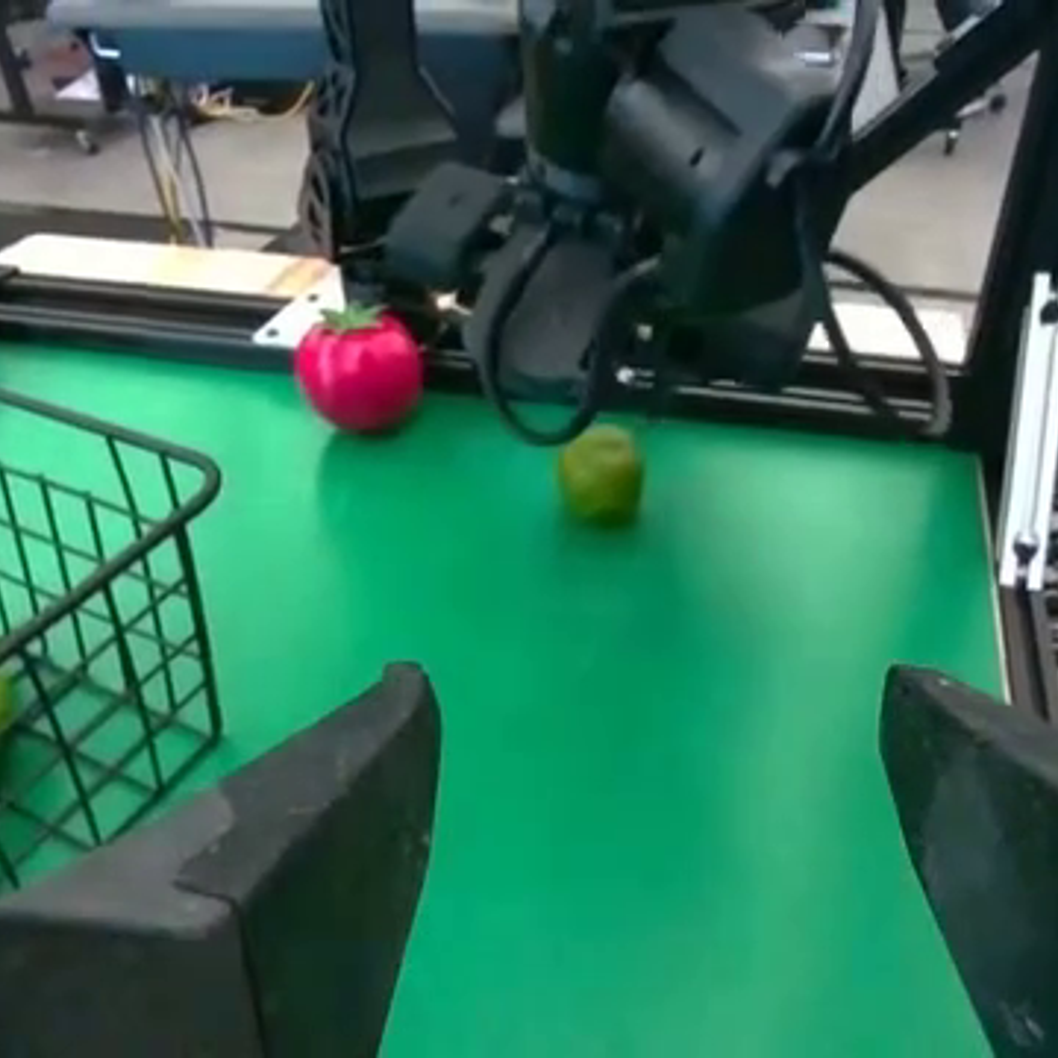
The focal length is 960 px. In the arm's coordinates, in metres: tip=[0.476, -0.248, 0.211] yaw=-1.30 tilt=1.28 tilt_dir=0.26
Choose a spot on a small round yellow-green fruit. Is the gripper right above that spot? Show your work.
Small round yellow-green fruit: pixel (601, 459)
Where the gripper would land: below the picture
Error right in the picture ≈ 0.007 m
Error up in the picture ≈ 0.318 m
Picture right, in the arm's axes = (cos(yaw), sin(yaw)) = (cos(-1.30), sin(-1.30)) = (0.267, -0.964)
Picture up, in the arm's axes = (-sin(yaw), cos(yaw)) = (0.964, 0.267)
Move = error right × picture right + error up × picture up = 0.007 × (0.267, -0.964) + 0.318 × (0.964, 0.267) = (0.308, 0.078) m
Goal = tip + move = (0.476, -0.248) + (0.308, 0.078) = (0.784, -0.170) m
Distance to move = √(0.308² + 0.078²) = 0.318 m
Lined up (within 0.02 m)? 0.318 ≥ 0.02, so no
